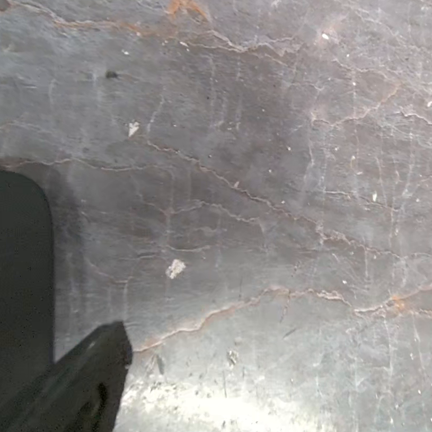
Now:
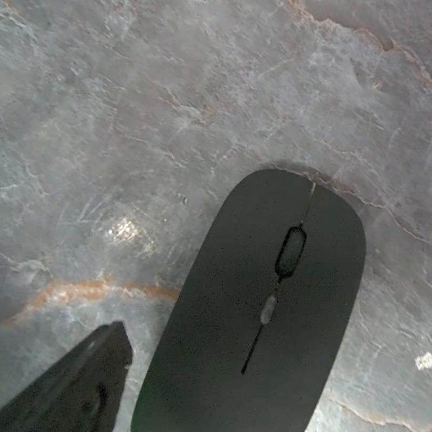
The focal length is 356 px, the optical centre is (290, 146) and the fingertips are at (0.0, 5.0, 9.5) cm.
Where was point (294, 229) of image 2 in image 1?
out of view
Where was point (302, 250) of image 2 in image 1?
out of view
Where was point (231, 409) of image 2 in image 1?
out of view
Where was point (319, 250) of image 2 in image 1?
out of view
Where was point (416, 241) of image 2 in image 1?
[120, 173]
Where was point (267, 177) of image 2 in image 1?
out of view
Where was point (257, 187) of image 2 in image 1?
out of view
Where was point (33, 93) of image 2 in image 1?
out of view
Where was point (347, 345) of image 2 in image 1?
[89, 301]
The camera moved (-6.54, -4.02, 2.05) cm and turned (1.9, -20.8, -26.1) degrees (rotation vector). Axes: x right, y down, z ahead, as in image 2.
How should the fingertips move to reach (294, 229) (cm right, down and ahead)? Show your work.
Match in image 1: out of view, so can't triangulate
Estimated depth ≈ 12.2 cm
Right of the camera = (x − centre x) × depth / focal length = (294 − 290) × 12.2 / 356 = 0.1 cm
Down from the camera = (y − centre y) × depth / focal length = (229 − 146) × 12.2 / 356 = 2.8 cm
From the fingertips = (right, down, depth) − fingertips = (0.1, 2.8, 12.2) − (0.0, 5.0, 9.5) = (0.1, -2.2, 2.7) cm
Between the fingers? no
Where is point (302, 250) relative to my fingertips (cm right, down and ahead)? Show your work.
Match in image 1: out of view, so can't triangulate
Estimated depth ≈ 12.1 cm
Right of the camera ≈ 0.4 cm
Down from the camera ≈ 3.3 cm
From the fingertips = (right, down, depth) − fingertips = (0.4, 3.3, 12.1) − (0.0, 5.0, 9.5) = (0.4, -1.7, 2.6) cm
Between the fingers? no
